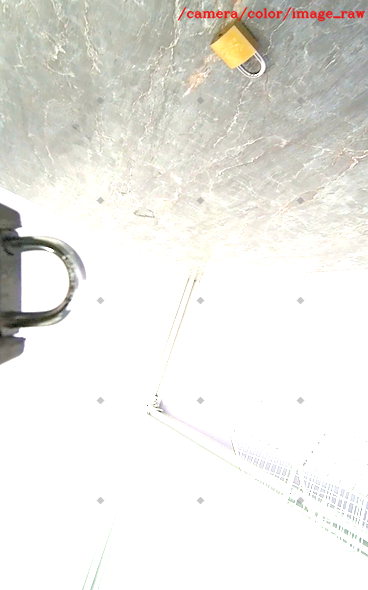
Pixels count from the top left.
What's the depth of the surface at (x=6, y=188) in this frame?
64.6 centimetres.

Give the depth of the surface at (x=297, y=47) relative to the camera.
21.6 centimetres.

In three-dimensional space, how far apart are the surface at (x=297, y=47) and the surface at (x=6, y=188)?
61.3 centimetres.

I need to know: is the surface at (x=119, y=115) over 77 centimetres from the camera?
No.

